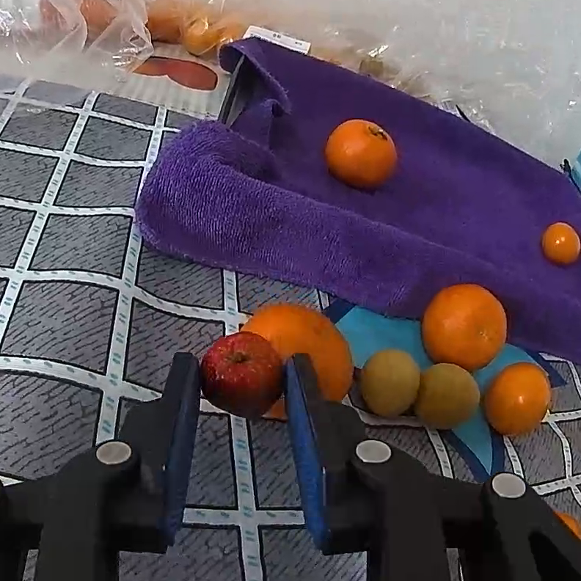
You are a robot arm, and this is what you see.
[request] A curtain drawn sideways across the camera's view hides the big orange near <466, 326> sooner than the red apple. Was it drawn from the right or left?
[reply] right
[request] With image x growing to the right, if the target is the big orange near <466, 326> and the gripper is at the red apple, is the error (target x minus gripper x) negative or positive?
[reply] positive
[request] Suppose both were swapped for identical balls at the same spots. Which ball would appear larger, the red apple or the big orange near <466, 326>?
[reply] the red apple
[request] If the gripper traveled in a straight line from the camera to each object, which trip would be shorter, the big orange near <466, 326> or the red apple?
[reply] the red apple
